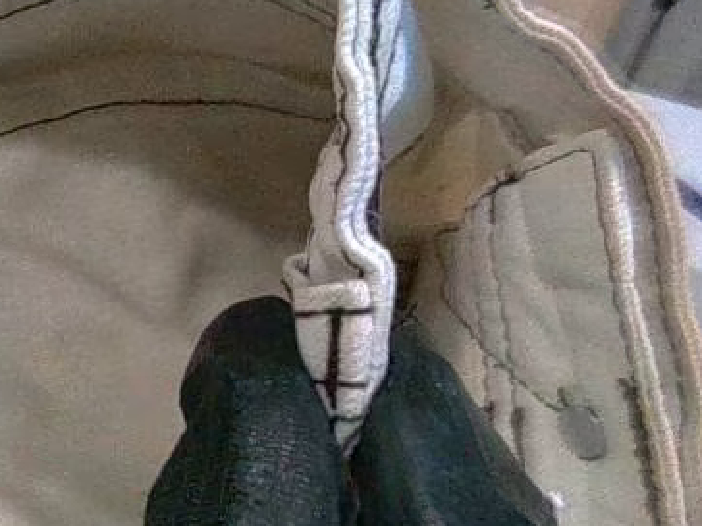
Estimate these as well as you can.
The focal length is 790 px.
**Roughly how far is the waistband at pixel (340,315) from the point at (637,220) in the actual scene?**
3.7 cm

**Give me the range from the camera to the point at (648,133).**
8.7 cm

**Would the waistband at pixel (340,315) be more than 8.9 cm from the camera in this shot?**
no

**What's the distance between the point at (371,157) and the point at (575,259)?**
3.1 cm

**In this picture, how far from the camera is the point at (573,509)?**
8.9 cm

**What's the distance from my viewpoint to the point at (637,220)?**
8.8 cm

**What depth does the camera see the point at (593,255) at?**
9.0 cm

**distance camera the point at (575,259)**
9.2 cm

